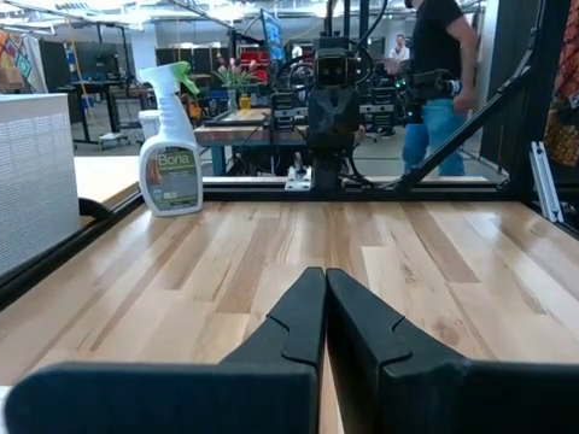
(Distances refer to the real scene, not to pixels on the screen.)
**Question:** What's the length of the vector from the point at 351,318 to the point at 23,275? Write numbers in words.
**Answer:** Fifty-three centimetres.

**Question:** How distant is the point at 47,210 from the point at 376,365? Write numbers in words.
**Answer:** Sixty-one centimetres.

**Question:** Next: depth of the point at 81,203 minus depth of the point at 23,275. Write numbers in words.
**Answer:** Sixteen centimetres.

